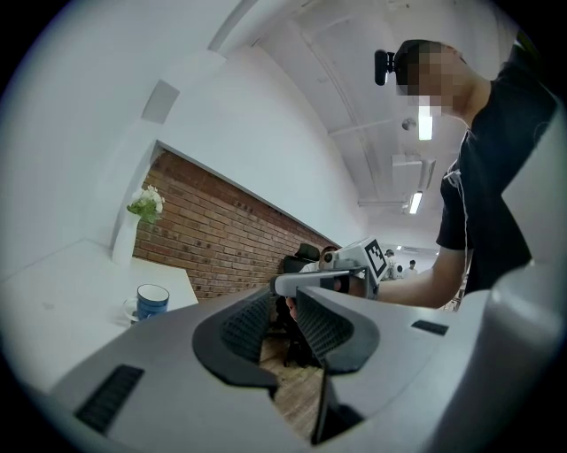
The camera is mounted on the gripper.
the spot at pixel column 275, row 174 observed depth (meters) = 1.13
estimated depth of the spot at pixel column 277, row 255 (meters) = 1.40
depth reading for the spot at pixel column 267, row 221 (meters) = 1.26
